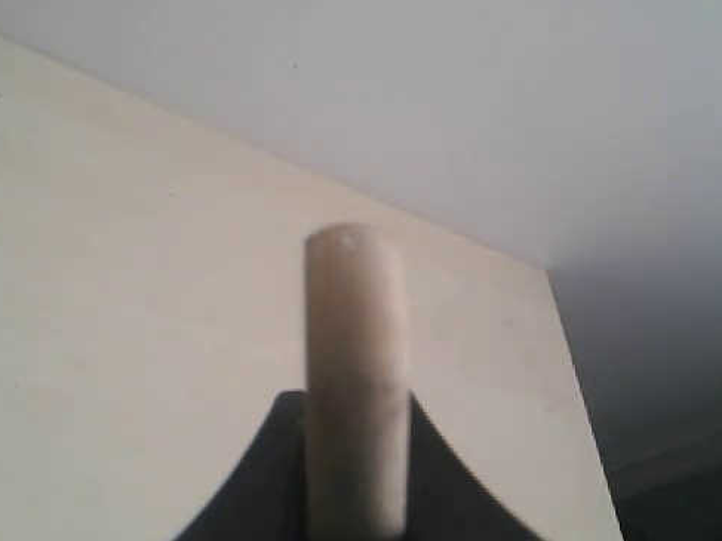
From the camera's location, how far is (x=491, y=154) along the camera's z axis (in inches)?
22.19

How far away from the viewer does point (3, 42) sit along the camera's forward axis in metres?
0.44

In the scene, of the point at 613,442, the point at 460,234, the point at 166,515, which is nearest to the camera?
the point at 166,515

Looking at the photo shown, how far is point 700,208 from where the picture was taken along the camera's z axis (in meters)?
0.64

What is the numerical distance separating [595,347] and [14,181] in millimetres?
642

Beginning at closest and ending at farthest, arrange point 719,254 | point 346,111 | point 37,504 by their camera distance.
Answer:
point 37,504
point 346,111
point 719,254

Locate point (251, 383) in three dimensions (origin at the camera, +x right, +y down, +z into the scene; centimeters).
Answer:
(-6.4, 6.6, 43.0)

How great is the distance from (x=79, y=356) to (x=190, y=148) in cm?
18.3

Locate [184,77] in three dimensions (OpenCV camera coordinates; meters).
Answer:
(-0.118, -0.129, 0.480)

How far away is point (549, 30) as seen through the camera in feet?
1.52

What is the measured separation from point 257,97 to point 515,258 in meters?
0.30

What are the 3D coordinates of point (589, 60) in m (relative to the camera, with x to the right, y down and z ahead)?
(0.150, -0.139, 0.486)

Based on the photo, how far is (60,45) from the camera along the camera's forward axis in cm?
45.2

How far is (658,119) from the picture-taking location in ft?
1.76

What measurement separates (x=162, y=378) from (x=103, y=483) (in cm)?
6.6

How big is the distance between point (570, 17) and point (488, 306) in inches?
9.97

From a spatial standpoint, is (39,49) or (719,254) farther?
(719,254)

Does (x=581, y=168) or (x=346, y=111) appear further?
(x=581, y=168)

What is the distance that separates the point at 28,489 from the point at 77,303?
0.10m

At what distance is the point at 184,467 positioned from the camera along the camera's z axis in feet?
1.24

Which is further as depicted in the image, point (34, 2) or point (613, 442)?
point (613, 442)

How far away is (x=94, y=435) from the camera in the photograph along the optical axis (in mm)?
355

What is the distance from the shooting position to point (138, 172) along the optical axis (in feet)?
1.50
